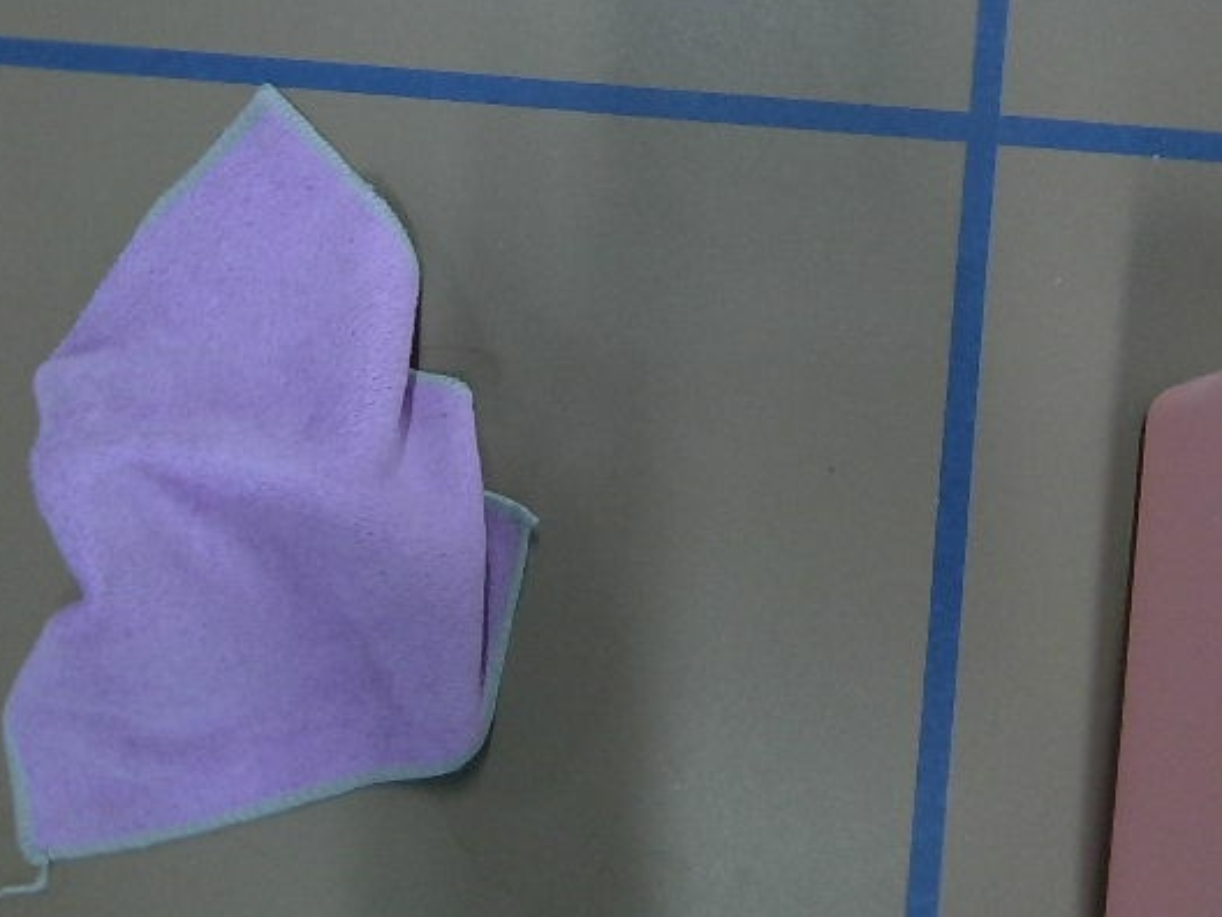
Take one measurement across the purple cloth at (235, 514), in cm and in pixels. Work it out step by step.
True size ~ 20.6 cm
Edge pixels: (158, 203), (306, 799)
Size in the image = sqrt((306 - 158)**2 + (799 - 203)**2) = 614 px
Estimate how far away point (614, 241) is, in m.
0.361
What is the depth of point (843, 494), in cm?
35.0
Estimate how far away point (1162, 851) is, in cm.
29.2
